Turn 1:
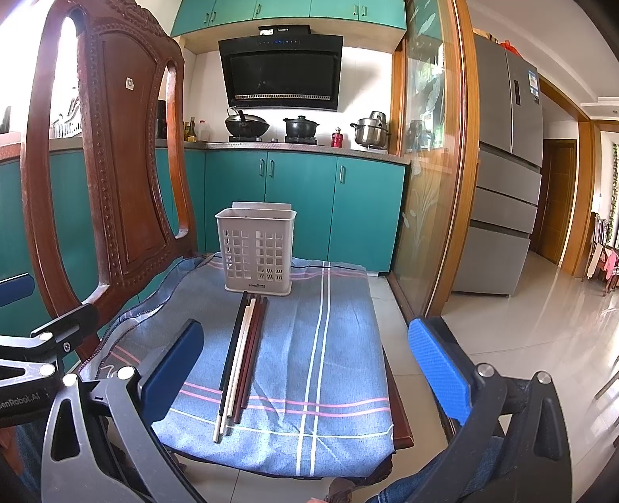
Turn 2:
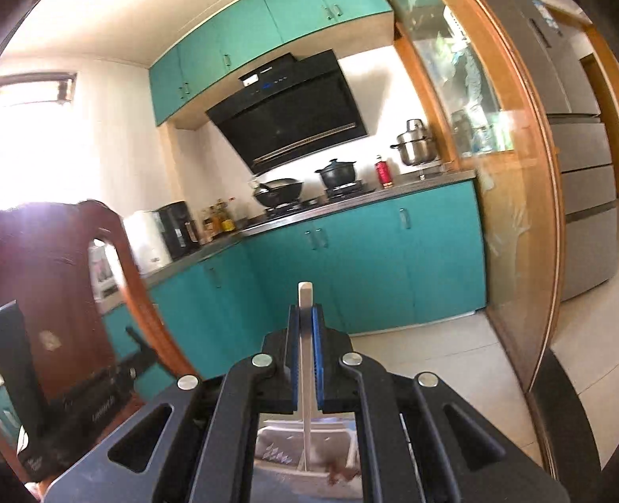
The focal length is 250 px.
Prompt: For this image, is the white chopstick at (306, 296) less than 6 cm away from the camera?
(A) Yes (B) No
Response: B

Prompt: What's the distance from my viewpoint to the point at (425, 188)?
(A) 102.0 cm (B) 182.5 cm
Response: A

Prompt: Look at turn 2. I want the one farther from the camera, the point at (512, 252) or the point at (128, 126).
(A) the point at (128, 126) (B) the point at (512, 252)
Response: A

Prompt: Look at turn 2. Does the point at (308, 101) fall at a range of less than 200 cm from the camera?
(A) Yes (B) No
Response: A

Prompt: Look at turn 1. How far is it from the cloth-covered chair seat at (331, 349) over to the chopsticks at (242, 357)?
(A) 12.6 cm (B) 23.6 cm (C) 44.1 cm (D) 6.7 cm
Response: A

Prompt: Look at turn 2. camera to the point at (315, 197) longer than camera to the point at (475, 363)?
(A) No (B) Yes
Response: B

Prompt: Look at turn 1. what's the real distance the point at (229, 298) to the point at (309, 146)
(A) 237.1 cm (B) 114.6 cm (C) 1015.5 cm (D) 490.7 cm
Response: B

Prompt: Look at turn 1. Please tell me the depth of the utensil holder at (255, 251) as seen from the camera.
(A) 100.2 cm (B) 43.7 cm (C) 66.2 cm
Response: B

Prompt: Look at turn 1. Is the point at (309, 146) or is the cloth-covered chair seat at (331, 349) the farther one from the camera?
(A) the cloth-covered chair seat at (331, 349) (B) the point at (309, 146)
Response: B

